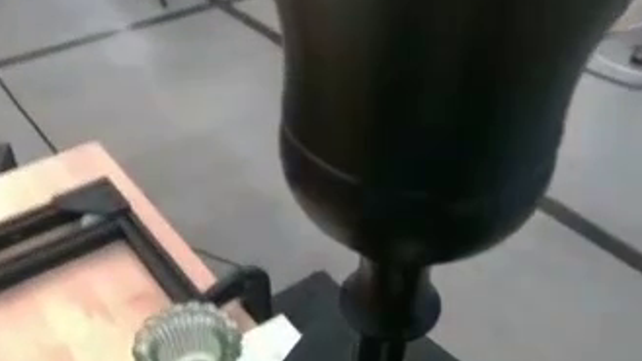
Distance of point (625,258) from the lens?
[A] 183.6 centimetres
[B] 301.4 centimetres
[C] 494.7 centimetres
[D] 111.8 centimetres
[A] 183.6 centimetres
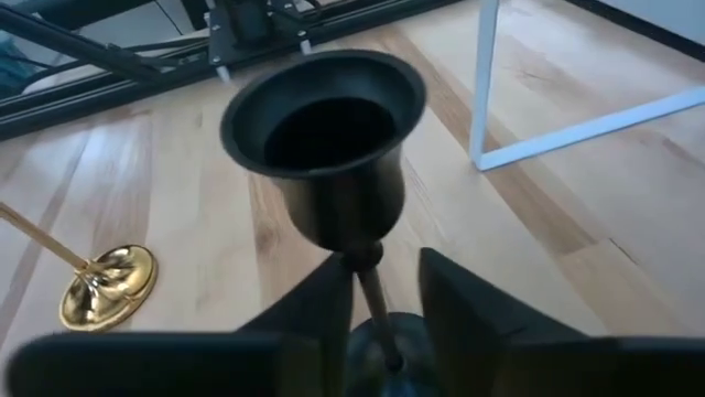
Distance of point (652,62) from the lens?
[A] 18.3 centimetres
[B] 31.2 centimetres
[B] 31.2 centimetres
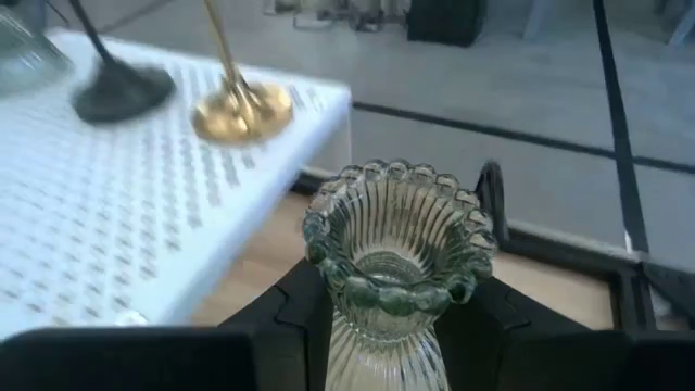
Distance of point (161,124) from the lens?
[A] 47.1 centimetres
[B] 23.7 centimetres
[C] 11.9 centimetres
[B] 23.7 centimetres
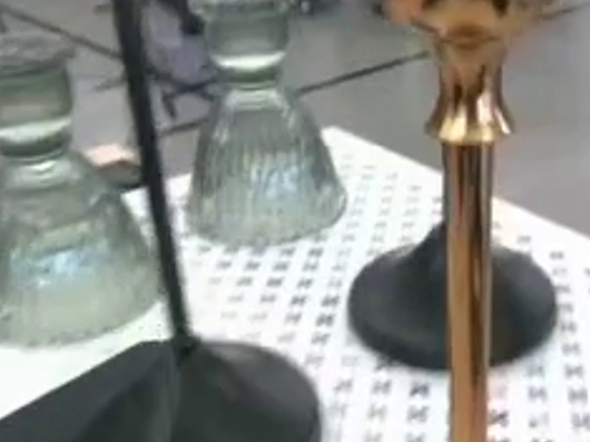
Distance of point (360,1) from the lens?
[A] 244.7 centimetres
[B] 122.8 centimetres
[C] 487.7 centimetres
[C] 487.7 centimetres
